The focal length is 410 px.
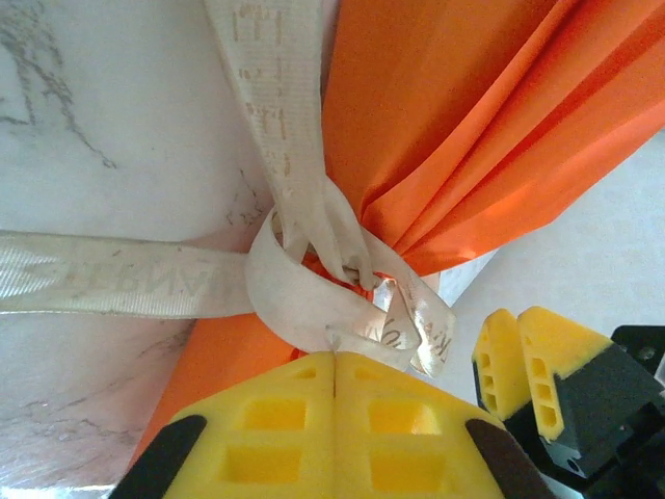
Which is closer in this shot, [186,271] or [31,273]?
[31,273]

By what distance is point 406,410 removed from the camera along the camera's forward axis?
72mm

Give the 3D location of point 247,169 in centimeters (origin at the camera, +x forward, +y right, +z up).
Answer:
(14.0, -2.9, 2.7)

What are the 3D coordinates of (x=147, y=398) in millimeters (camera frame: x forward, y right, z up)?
(181, -82, -68)

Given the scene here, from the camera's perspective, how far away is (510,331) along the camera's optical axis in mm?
241

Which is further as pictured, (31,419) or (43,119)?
(31,419)

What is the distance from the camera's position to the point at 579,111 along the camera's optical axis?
12.0cm

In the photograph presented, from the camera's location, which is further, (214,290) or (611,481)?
(611,481)

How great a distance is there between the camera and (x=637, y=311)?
59.2 centimetres

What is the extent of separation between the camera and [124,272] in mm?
127

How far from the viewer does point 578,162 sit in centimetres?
13.3

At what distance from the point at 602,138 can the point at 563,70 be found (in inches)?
1.44

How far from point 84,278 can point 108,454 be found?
0.115 m

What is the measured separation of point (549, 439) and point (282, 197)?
0.601 ft

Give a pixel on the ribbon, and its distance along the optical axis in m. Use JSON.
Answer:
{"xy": [313, 270], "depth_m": 0.116}

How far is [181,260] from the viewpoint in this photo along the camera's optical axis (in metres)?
0.139

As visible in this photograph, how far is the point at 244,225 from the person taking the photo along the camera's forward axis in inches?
6.17

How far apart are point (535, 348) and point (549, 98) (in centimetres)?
13.3
